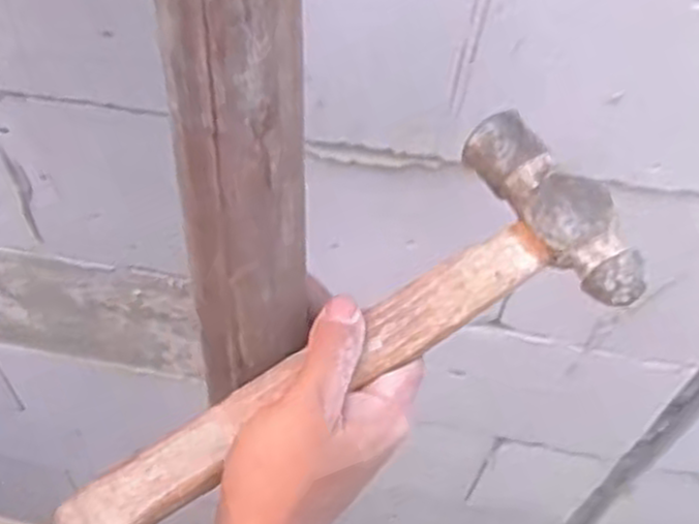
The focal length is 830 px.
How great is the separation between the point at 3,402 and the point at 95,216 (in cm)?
53.9

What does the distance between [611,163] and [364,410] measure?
271 millimetres

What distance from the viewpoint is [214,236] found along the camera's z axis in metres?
0.353

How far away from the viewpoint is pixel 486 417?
33.95 inches

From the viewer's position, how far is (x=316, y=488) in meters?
0.354

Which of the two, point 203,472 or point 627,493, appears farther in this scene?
point 627,493

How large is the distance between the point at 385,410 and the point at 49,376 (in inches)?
33.58

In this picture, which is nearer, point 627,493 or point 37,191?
point 37,191

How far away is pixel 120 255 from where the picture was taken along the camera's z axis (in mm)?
732

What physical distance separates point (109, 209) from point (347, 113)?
0.791ft

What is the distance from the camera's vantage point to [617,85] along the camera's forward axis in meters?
0.511

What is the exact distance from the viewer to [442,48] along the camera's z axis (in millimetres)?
508

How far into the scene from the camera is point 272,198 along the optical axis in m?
0.347

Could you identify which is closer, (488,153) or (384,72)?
(488,153)

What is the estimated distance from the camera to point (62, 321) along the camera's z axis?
84.3cm

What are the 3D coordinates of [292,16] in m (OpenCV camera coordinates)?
(-0.022, -0.088, 0.309)

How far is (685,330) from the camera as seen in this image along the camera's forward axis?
27.26 inches

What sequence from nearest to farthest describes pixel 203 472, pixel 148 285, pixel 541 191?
pixel 203 472 → pixel 541 191 → pixel 148 285

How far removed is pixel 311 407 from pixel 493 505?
2.475ft

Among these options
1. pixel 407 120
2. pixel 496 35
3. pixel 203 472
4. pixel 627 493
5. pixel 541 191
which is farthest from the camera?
pixel 627 493

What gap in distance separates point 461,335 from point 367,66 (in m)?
0.300

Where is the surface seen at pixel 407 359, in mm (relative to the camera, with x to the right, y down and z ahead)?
(27, 46, 396)

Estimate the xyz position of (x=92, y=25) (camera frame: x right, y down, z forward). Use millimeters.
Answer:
(-166, -152, 532)
